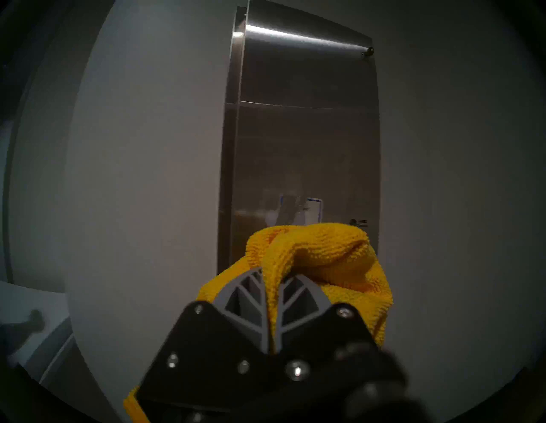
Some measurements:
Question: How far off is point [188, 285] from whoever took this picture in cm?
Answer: approx. 36.4 centimeters

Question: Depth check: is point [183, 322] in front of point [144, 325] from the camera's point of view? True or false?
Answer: true

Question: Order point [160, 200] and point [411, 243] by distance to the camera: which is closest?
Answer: point [160, 200]

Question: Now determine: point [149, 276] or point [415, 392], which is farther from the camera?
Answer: point [415, 392]

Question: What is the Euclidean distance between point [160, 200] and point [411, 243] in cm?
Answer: approx. 61.5 centimeters

